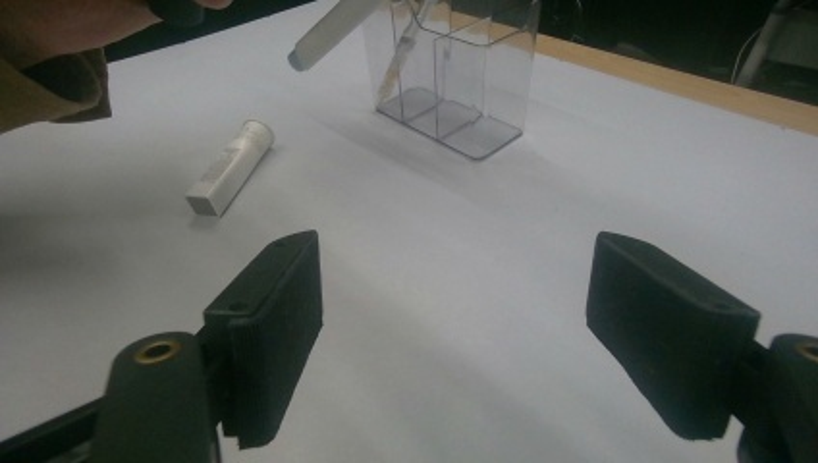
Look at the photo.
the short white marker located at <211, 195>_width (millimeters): 24
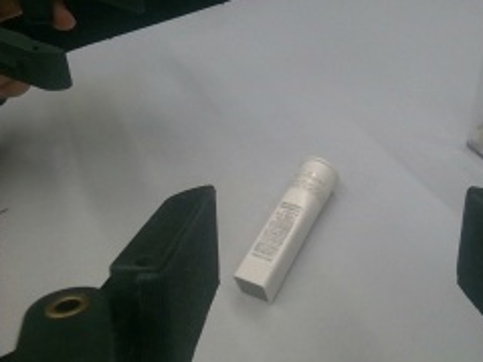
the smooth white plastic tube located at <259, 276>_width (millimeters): 21
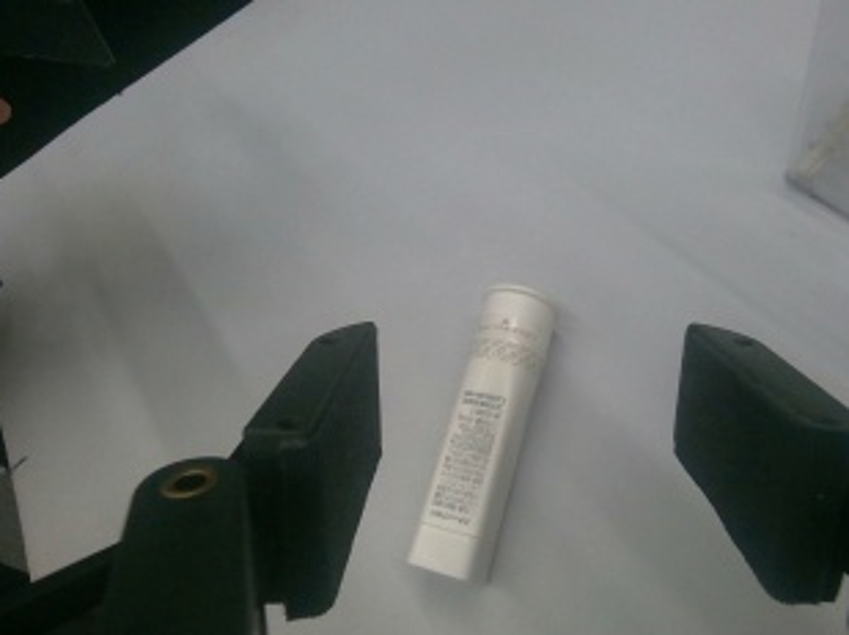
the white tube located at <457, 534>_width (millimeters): 21
